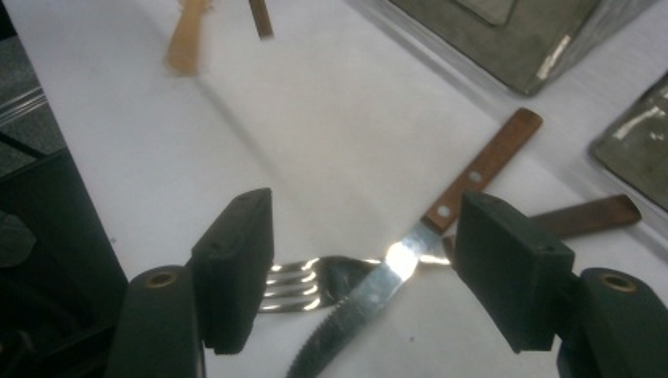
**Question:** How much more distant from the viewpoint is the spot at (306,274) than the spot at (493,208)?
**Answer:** Something like 8.4 cm.

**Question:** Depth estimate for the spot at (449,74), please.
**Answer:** I'd estimate 22.6 cm.

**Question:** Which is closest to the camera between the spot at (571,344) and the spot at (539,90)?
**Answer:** The spot at (571,344) is closer to the camera.

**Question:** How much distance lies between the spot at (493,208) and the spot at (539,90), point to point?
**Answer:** 16.7 cm

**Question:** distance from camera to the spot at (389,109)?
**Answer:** I'd say 21.6 cm.

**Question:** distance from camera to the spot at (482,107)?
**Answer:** The depth is 21.3 cm.

